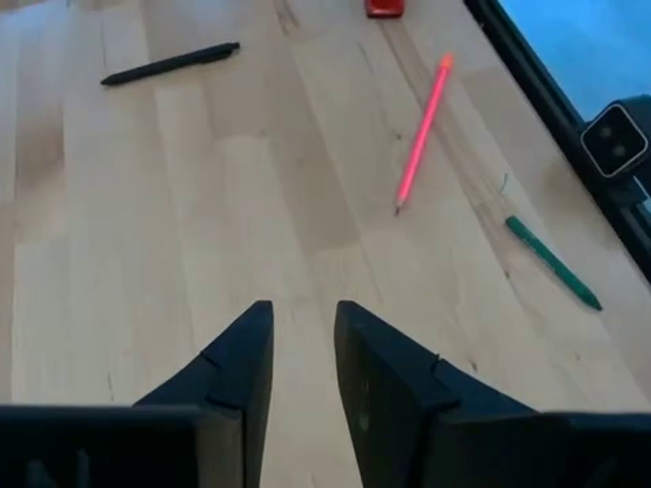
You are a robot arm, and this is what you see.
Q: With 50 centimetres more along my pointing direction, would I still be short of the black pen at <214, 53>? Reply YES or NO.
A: NO
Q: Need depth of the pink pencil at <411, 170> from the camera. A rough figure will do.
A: Relative to the camera, the pink pencil at <411, 170> sits at a depth of 37 centimetres.
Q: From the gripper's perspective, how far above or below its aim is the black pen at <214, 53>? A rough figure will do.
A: In the eye-in-hand camera, the up/down gap between the gripper's aim and the black pen at <214, 53> is 9 centimetres up.
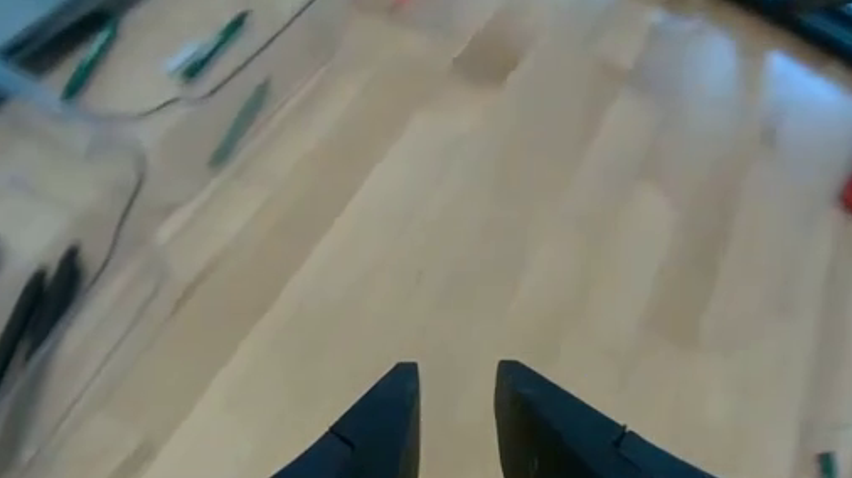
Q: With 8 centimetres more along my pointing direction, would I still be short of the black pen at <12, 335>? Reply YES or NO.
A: YES
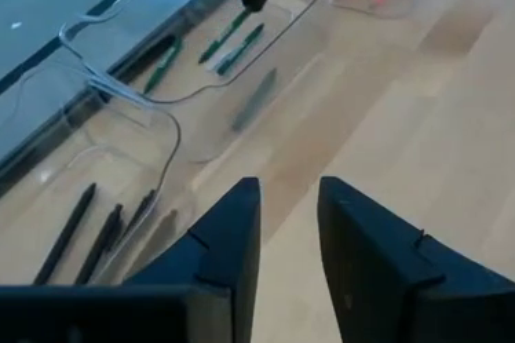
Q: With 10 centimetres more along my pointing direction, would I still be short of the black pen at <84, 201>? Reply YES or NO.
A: YES
